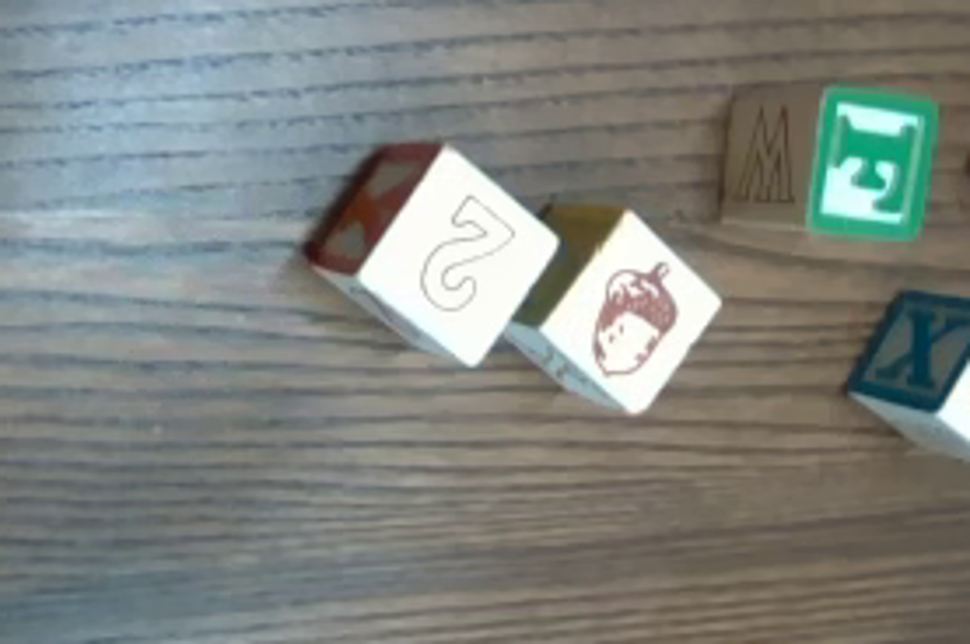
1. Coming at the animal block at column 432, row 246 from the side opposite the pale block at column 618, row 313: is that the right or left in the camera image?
Left.
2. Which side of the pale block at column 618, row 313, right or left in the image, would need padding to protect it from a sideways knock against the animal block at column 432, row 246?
Left.
